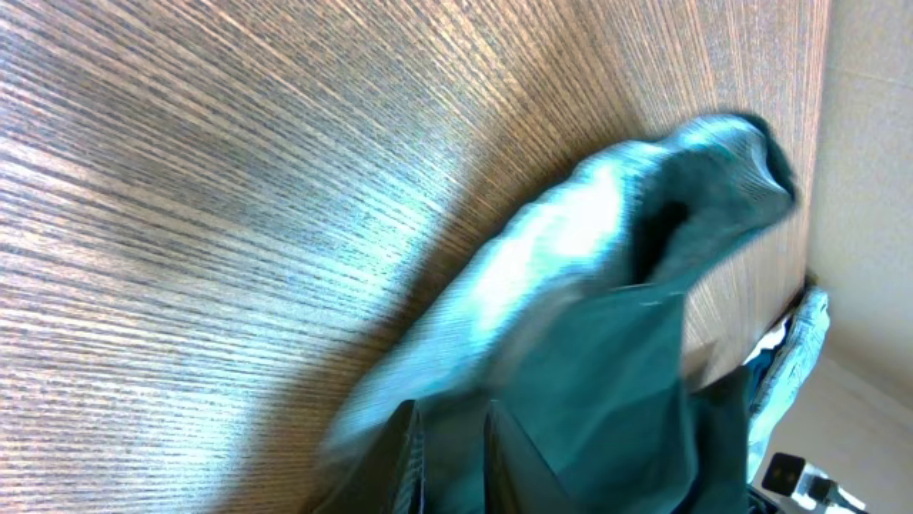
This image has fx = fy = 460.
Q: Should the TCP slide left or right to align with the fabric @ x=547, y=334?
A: right
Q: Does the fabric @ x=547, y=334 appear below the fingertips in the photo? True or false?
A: False
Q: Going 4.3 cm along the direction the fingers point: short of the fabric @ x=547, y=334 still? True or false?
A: True
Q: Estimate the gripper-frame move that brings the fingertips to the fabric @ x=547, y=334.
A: Right by 3.5 cm / down by 3.4 cm / forward by 7.8 cm
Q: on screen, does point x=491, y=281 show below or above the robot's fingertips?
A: Above
